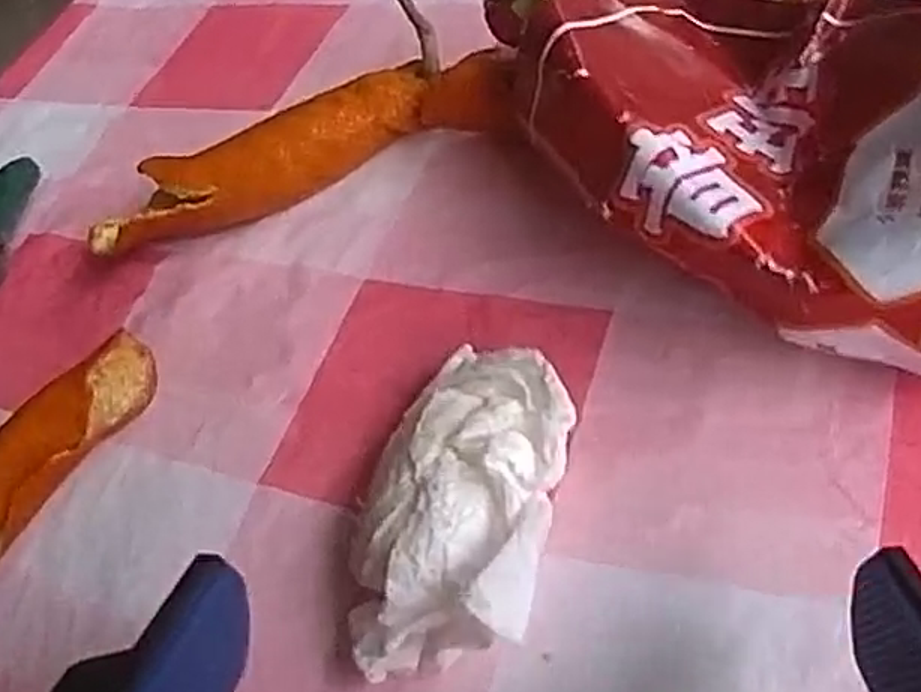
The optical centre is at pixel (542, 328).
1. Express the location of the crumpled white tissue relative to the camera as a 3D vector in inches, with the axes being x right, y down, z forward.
(-0.5, 1.1, 5.5)
